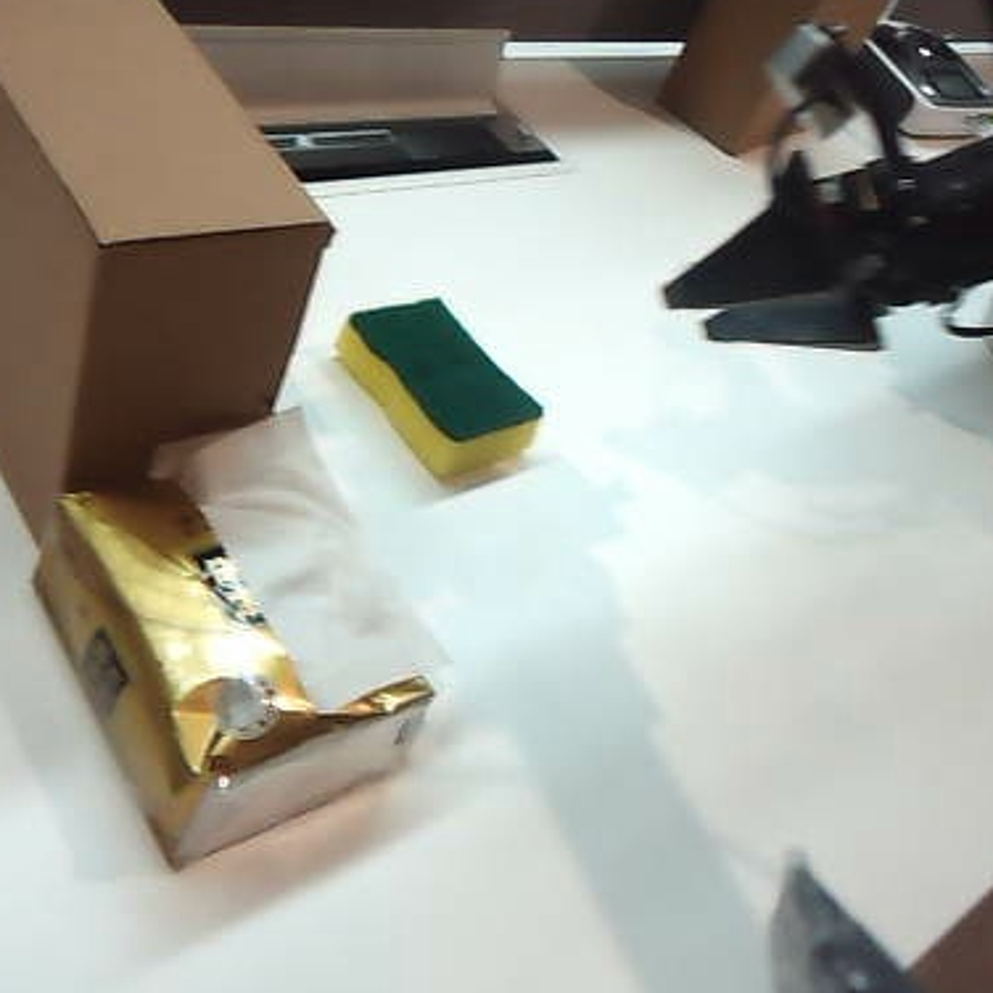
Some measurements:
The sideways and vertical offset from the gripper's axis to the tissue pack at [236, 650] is 7.2 centimeters left and 19.6 centimeters down.
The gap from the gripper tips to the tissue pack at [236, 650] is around 34.1 centimeters.
